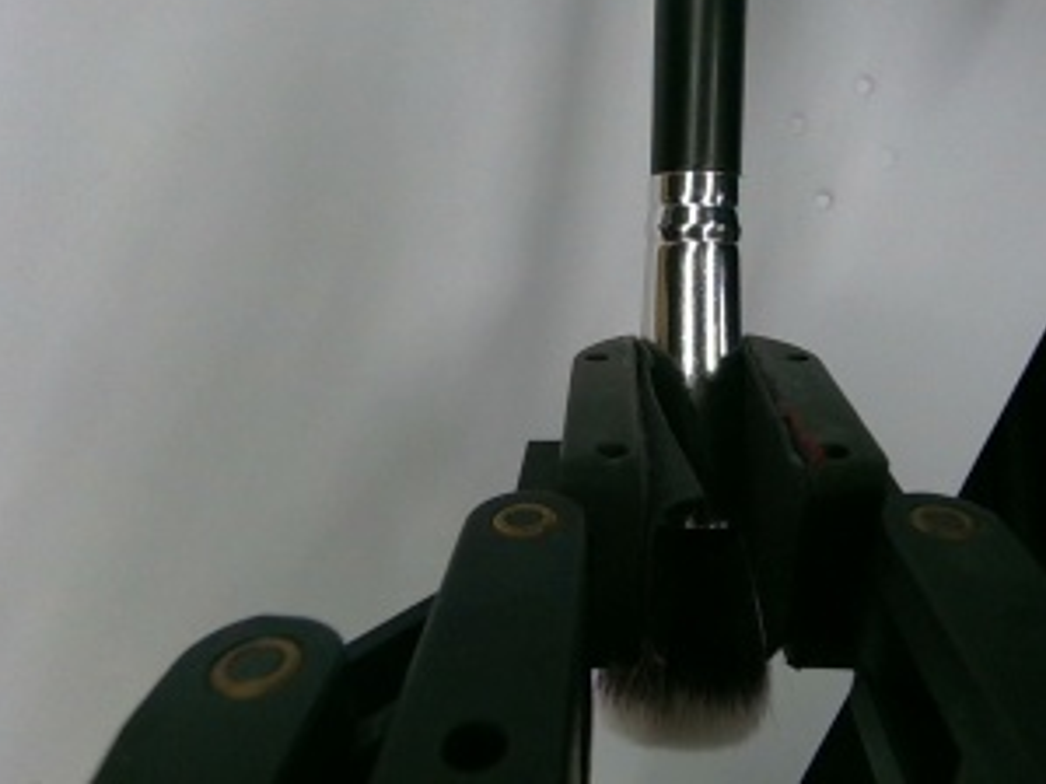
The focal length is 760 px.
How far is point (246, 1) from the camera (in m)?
0.13
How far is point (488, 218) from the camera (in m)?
0.14
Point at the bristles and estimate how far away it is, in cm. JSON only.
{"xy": [680, 698], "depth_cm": 8.5}
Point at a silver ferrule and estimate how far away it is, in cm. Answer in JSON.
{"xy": [690, 274], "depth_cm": 8.4}
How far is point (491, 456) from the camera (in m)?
0.15
